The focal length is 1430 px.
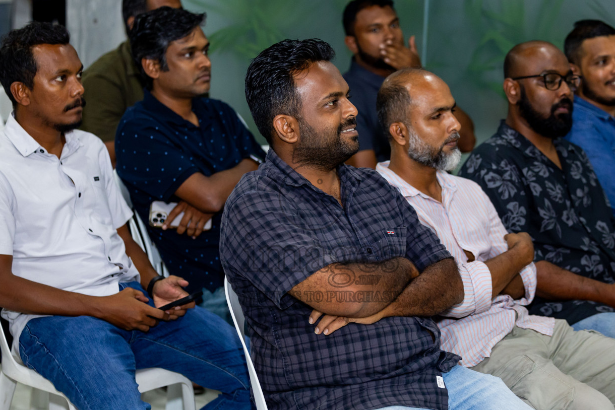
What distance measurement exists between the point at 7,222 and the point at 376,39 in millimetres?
3223

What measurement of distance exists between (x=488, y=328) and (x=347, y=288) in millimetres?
1167

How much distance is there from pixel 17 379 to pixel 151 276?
0.77 m

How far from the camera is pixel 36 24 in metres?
4.39

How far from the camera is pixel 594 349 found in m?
4.33

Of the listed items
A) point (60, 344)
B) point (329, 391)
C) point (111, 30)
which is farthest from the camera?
point (111, 30)

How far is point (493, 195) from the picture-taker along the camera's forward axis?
482 cm

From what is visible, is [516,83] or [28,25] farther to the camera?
[516,83]

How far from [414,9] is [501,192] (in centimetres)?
327

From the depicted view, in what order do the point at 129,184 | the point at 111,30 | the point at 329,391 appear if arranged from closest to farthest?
the point at 329,391
the point at 129,184
the point at 111,30

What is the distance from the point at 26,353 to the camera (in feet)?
13.1

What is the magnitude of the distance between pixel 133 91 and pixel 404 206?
2807 millimetres

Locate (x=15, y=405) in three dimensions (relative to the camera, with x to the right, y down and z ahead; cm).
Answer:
(-117, 80, 569)

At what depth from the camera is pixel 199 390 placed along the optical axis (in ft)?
19.3

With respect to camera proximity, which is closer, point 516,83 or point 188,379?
point 188,379

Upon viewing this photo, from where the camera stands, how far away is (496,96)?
742 cm

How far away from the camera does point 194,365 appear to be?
425 cm

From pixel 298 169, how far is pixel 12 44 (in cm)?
115

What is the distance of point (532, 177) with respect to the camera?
5030 millimetres

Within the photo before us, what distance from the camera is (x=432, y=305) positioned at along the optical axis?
354cm

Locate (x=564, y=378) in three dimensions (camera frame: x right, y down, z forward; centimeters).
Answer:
(71, 48, 393)

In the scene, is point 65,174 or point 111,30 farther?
point 111,30

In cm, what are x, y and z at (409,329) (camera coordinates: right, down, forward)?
(25, 30, 344)
